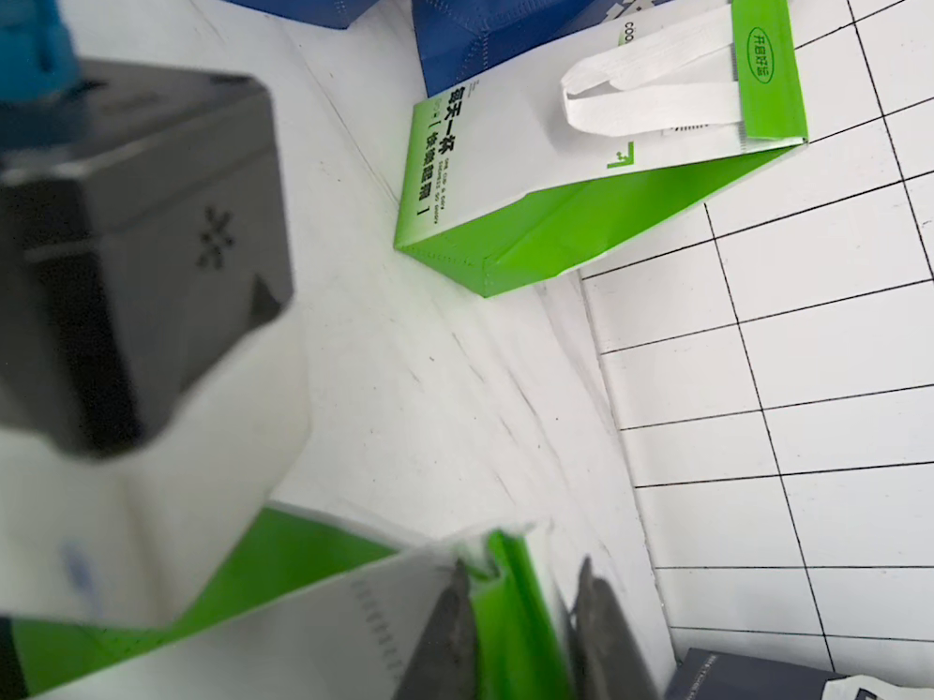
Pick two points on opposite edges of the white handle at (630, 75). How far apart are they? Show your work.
True size ~ 9.7 cm
Endpoints: (561, 84), (731, 64)
Size in pixels = sqrt((731 - 561)**2 + (84 - 64)**2) = 171 px
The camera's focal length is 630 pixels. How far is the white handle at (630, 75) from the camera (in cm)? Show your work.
Distance from the camera = focal length * true size / size in pixels = 630 * 9.7 / 171 = 35.7 cm
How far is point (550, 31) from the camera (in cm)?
45.6
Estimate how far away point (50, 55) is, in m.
0.06
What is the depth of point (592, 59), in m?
0.38
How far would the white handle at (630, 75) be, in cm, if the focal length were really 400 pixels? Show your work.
Distance from the camera = focal length * true size / size in pixels = 400 * 9.7 / 171 = 22.7 cm
